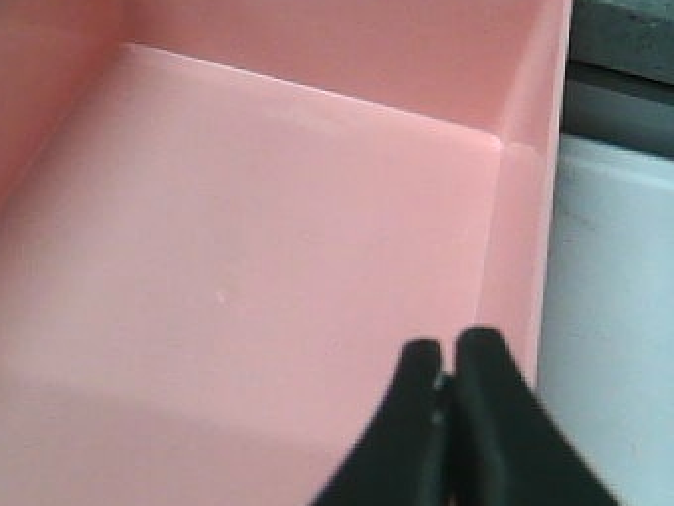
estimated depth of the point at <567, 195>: 0.518 m
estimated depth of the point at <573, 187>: 0.522 m
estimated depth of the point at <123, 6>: 0.526 m
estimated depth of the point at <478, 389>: 0.098 m
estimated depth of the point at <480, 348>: 0.109 m
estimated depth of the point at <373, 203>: 0.490 m
